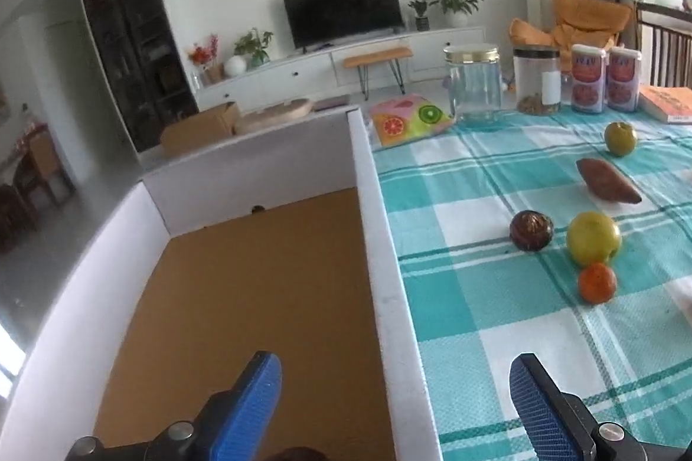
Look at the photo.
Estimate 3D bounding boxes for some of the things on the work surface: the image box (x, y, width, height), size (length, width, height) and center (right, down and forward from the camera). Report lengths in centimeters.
1. small orange fruit: [578, 262, 40, 42], [3.1, 2.1, 2.6], [19.0, 4.1, 22.7] cm

